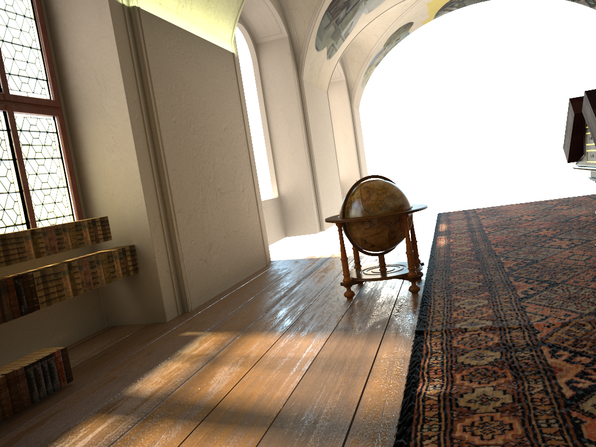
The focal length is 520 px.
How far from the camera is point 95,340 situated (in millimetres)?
6166

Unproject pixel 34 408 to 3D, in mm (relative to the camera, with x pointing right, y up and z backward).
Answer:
(-2164, -1435, -4232)

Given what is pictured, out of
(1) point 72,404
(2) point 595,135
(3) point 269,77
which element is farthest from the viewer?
(3) point 269,77

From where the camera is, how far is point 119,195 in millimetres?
6460

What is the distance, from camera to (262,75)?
13.8 m

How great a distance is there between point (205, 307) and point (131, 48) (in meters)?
3.47

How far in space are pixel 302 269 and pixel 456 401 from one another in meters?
5.71

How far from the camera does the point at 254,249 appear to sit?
9.36 m

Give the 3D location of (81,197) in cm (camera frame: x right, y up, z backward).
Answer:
(-277, 47, -662)

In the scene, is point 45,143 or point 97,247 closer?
point 45,143

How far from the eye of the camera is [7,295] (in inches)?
181

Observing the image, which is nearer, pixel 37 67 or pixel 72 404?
pixel 72 404

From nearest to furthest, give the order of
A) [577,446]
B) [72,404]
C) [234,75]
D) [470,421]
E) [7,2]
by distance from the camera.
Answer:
[577,446]
[470,421]
[72,404]
[7,2]
[234,75]

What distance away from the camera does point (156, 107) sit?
6.68 metres

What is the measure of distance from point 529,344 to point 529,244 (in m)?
4.39

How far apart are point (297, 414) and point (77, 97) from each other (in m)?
4.99

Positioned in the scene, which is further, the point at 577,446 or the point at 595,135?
the point at 595,135

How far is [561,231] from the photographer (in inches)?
337

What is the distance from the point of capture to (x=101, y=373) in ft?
16.0

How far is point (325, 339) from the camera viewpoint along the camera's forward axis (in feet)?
16.1

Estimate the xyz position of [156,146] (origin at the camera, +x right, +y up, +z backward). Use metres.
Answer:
(-1.82, 1.12, -6.67)

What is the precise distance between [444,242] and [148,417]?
6693 mm

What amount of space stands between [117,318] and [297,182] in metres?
7.99
